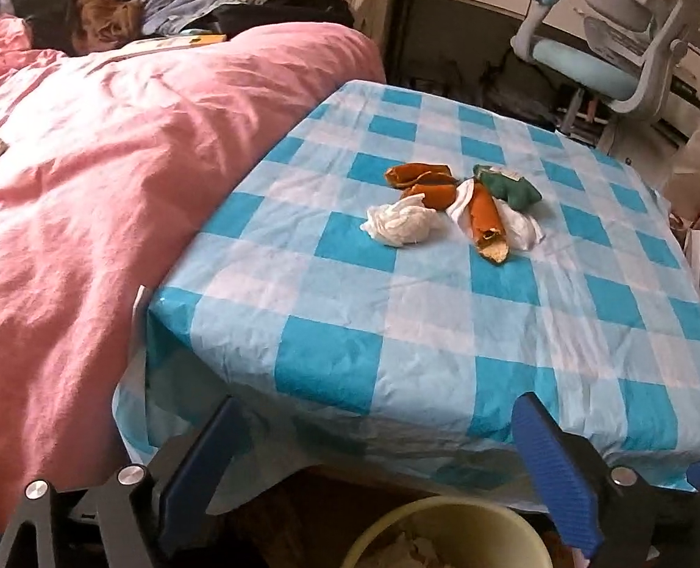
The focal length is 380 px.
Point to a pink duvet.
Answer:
[42,205]

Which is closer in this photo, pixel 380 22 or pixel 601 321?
pixel 601 321

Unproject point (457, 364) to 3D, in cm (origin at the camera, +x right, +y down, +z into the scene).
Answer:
(6.1, 4.6, 20.5)

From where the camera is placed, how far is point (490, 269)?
0.880ft

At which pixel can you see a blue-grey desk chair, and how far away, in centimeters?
(609,41), 57.1 centimeters

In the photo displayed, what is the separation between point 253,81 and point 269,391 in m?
0.365

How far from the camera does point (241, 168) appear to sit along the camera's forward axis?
31.6 centimetres

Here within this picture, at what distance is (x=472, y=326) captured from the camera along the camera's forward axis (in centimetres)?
22.7

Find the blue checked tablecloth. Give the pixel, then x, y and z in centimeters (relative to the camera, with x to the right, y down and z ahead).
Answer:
[438,327], at (5.4, 2.6, 22.4)

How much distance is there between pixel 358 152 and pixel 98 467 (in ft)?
1.134

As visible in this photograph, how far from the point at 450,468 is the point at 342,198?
0.747ft

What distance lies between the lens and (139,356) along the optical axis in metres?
0.201

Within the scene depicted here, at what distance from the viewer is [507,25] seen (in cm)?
119.3

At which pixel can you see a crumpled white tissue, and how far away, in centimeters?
[399,223], 27.0 centimeters

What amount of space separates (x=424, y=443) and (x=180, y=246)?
209mm

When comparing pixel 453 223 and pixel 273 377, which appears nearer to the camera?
pixel 273 377

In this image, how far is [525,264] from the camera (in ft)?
0.912

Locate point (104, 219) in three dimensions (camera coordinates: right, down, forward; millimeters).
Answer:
(-175, -47, 223)

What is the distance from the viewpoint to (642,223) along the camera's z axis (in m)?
0.359

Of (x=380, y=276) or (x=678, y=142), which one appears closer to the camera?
(x=380, y=276)

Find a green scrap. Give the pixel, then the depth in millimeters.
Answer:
(508, 187), 320 millimeters

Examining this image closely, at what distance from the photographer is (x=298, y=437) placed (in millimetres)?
275

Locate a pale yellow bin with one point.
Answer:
(524, 546)
